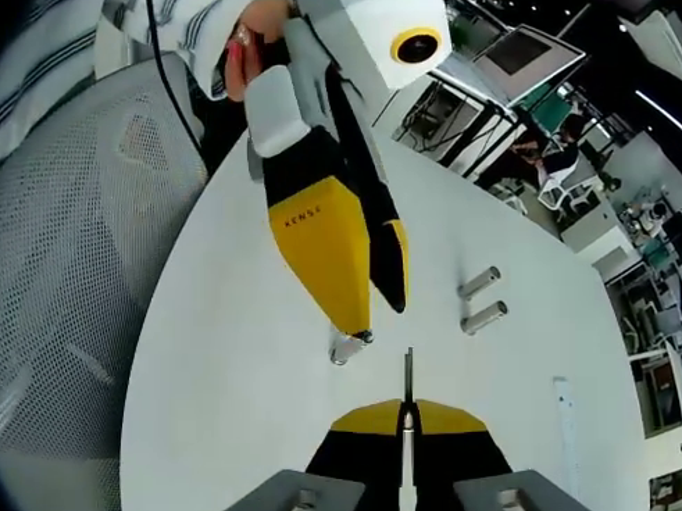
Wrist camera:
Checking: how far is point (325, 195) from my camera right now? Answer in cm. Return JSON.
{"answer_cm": 8.8}
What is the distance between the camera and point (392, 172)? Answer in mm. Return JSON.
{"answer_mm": 491}
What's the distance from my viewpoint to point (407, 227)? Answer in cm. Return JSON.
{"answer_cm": 42.2}
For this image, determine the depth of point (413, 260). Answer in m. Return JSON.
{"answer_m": 0.386}
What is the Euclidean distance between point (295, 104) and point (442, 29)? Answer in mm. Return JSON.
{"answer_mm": 93}
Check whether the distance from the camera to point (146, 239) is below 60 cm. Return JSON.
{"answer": true}
